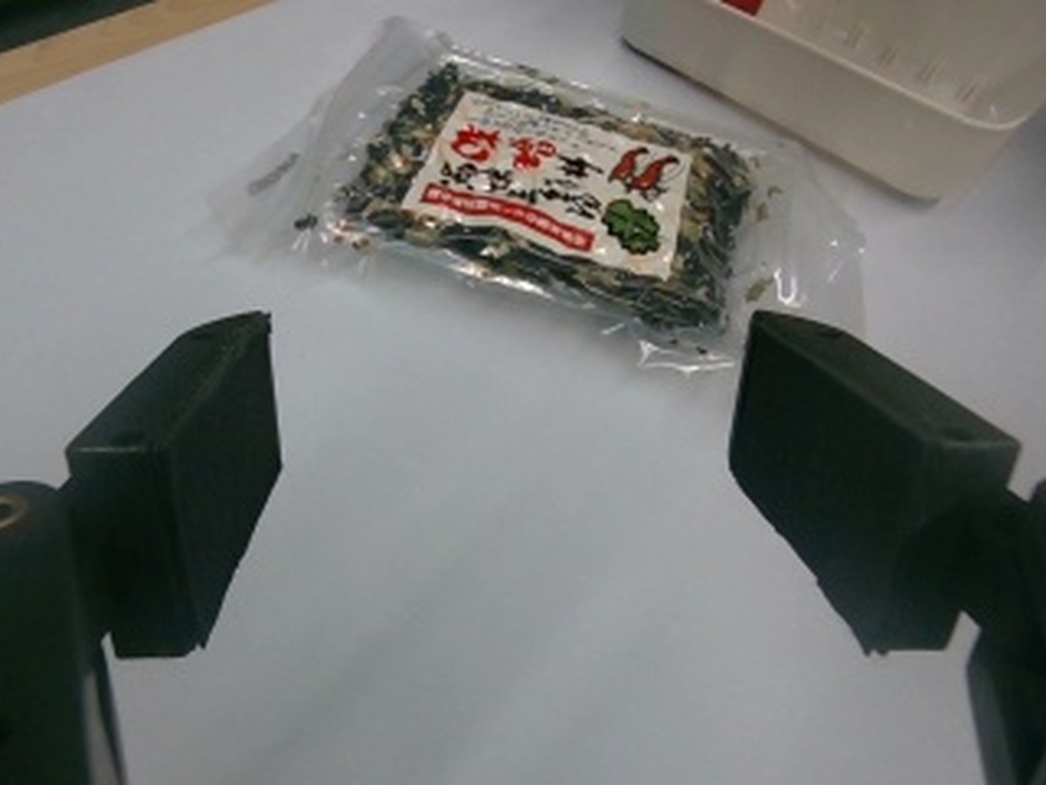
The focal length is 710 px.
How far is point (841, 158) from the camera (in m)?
0.38
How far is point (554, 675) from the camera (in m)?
0.21
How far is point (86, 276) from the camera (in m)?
0.29
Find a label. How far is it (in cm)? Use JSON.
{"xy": [527, 171], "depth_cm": 32.8}
